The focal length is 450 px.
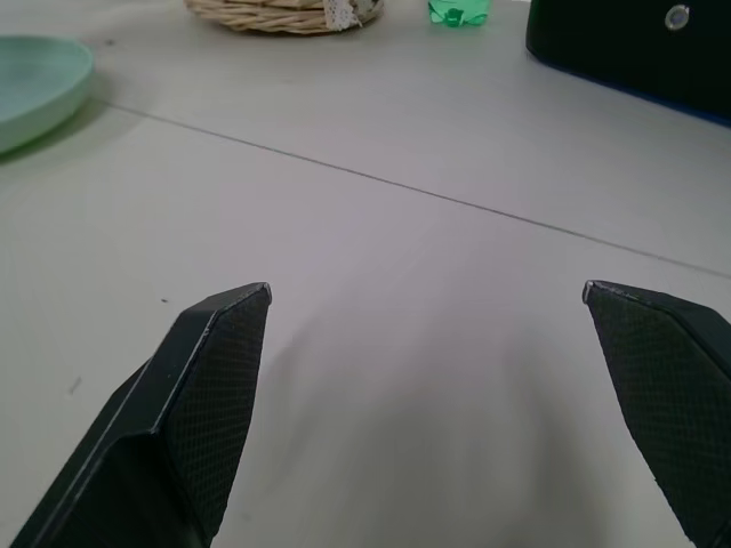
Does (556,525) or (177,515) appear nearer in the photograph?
(177,515)

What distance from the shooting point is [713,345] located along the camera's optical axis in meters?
0.066

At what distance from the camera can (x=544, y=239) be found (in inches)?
7.98

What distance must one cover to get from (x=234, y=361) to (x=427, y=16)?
48.5 centimetres

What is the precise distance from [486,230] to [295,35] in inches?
12.35

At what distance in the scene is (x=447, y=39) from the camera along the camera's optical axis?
413 millimetres

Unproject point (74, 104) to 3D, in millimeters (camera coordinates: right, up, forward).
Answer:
(-176, 104, 276)

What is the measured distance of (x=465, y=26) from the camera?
43.7 centimetres

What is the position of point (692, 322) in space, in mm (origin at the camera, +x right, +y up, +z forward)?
(53, -8, 71)

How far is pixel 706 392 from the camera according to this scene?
65 millimetres

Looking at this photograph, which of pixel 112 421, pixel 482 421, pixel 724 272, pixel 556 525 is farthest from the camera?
pixel 724 272

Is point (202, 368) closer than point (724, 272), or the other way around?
point (202, 368)

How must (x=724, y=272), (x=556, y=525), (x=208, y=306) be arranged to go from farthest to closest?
(x=724, y=272) > (x=556, y=525) > (x=208, y=306)

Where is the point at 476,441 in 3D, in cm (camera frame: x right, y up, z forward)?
(3.4, -4.9, 13.1)

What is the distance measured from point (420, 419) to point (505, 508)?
3.2 cm

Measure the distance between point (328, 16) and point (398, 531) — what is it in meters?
0.396

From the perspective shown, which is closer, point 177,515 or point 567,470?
point 177,515

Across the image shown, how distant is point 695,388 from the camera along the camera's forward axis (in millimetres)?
68

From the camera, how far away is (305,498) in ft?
0.386

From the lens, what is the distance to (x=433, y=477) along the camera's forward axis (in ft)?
0.406

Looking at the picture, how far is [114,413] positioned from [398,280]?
0.132 m

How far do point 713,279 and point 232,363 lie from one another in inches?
7.89

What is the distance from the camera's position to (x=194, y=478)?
0.208 ft
